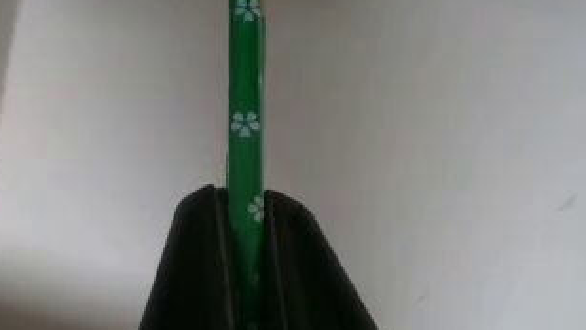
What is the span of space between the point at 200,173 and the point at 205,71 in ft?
0.118

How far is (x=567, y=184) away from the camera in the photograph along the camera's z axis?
0.230 metres

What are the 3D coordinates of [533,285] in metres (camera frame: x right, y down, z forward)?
(0.087, 0.045, 0.241)

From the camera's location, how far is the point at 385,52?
0.213 meters

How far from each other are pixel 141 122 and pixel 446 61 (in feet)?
0.337

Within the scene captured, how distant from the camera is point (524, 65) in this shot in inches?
8.51

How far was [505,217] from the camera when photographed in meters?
0.232

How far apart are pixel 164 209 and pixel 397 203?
0.273ft

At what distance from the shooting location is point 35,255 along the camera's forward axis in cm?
22.6

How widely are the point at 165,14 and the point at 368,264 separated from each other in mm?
114

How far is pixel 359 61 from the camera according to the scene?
0.699 feet

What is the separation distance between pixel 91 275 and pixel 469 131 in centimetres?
14.5

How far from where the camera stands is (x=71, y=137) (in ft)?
0.704

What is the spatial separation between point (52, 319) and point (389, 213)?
13.6 centimetres

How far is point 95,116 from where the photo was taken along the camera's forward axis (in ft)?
0.699

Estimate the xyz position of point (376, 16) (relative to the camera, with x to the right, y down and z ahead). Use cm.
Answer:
(2.5, -4.7, 20.9)

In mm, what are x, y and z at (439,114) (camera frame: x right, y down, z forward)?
(47, -16, 220)

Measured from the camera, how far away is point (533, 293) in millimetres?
242
